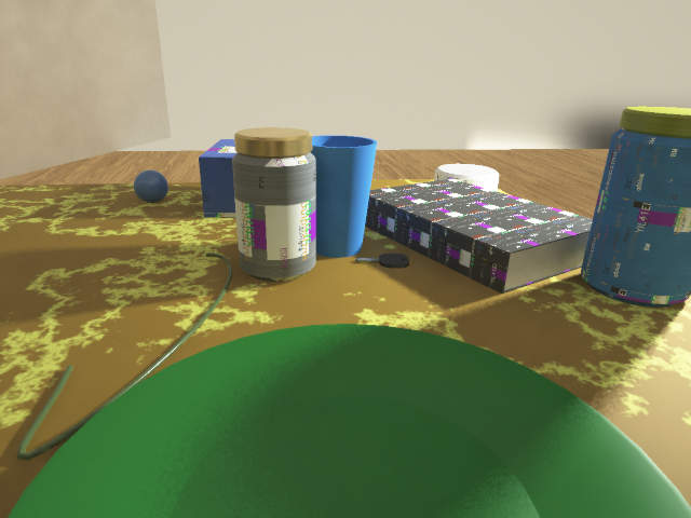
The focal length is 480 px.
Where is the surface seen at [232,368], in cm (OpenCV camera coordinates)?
(-6.1, 5.9, 26.0)

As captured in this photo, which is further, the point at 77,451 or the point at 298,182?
the point at 298,182

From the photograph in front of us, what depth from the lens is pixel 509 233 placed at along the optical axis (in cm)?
40.8

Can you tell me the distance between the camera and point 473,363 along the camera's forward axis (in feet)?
0.877

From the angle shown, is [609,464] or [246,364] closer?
[609,464]

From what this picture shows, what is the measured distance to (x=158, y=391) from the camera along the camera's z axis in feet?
0.780

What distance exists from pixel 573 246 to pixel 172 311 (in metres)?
0.336

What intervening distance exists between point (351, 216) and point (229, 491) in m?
0.270

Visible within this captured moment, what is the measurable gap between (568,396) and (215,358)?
0.185m

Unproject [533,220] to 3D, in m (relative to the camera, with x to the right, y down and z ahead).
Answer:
(0.175, -0.036, 0.444)

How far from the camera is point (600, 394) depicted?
0.875 ft

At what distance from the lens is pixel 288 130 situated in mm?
385

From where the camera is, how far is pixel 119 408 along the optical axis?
224mm

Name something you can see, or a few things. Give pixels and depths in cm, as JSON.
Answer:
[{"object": "cup", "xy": [341, 192], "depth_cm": 41.2}, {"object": "ball", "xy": [150, 186], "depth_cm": 56.9}, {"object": "key", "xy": [388, 260], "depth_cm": 43.0}]

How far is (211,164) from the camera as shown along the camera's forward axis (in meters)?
0.519

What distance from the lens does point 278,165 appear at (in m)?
0.350

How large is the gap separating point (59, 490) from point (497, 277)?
31.2 centimetres

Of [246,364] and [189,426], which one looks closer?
[189,426]
